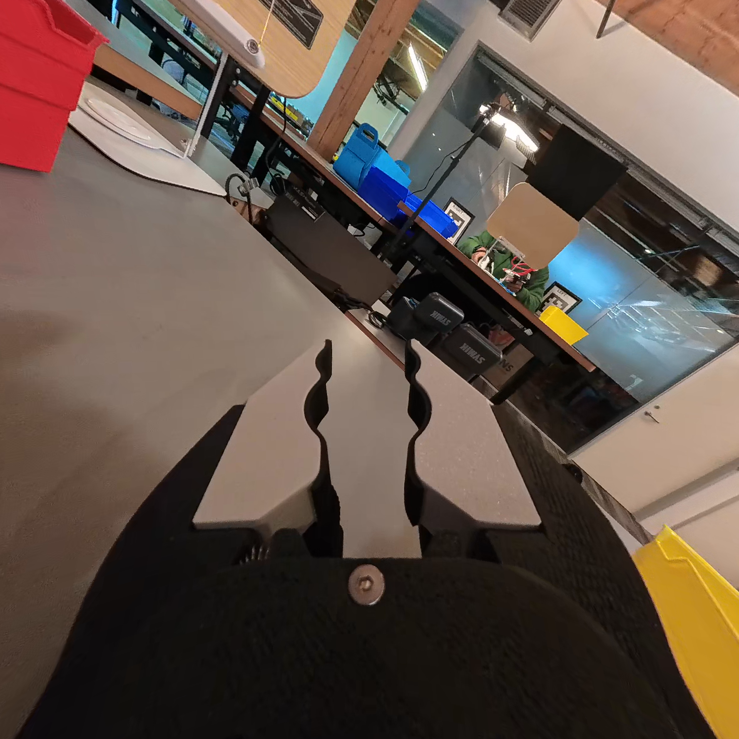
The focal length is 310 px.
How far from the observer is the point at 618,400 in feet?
11.028

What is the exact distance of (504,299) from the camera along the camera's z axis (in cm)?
145.8

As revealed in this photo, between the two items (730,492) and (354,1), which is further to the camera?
(730,492)

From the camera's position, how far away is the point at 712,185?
8.760 ft

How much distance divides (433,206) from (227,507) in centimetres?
196.1

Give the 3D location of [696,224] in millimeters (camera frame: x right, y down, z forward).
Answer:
(2969, -1311, 2812)

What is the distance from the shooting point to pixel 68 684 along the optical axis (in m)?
0.043

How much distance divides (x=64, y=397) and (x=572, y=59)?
14.314ft

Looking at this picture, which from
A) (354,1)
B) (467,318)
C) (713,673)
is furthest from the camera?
(467,318)

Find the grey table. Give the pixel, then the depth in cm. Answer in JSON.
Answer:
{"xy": [140, 320], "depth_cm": 19.1}

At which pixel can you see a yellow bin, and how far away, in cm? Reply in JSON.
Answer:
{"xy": [699, 624], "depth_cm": 14.6}

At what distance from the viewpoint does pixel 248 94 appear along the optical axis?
1.755m

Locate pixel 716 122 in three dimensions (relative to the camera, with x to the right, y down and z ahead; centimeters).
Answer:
(287.4, -205.0, 257.0)

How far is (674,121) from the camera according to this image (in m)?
2.663

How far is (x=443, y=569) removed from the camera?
52 millimetres

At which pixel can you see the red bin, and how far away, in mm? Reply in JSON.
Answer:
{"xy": [36, 88], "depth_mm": 191}

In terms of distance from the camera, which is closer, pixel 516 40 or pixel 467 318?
pixel 467 318

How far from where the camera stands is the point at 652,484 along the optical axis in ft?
11.143

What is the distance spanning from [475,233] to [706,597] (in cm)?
380.7

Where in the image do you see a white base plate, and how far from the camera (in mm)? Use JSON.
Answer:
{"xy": [132, 140], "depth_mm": 368}

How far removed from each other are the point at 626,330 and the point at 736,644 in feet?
13.033
